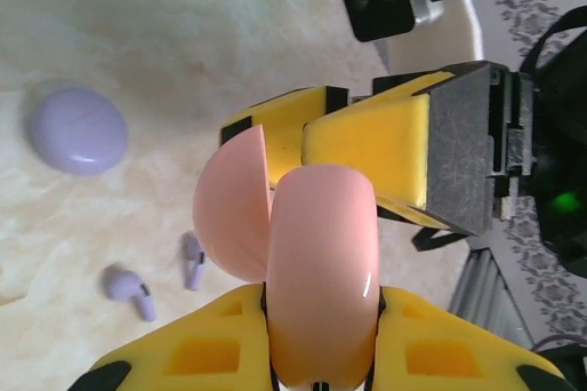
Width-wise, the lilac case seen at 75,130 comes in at 4.8 centimetres.
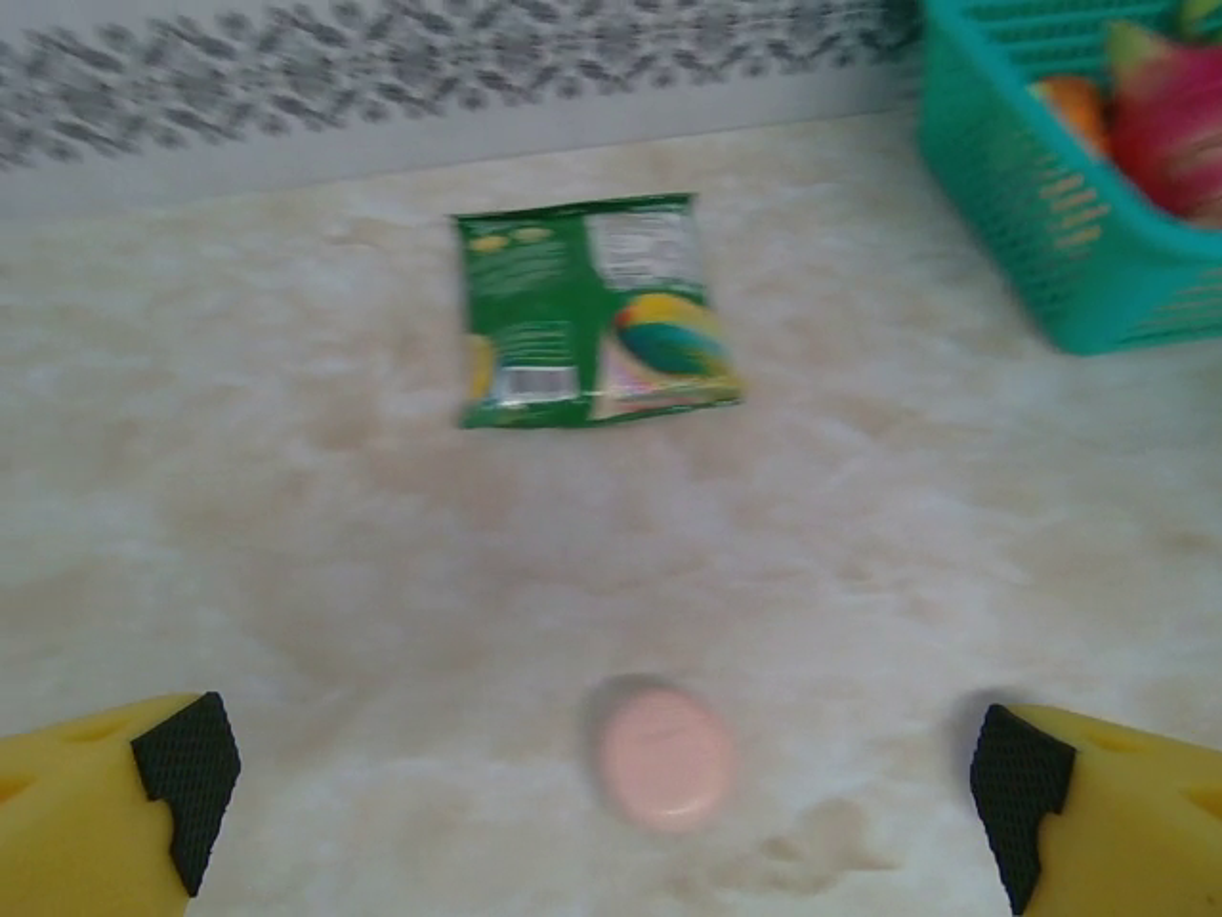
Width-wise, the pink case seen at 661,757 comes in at 4.7 centimetres.
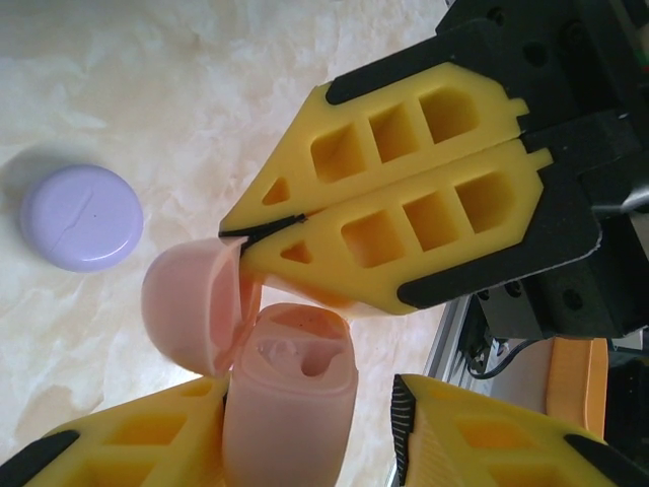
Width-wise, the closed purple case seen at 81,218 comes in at 4.6 centimetres.
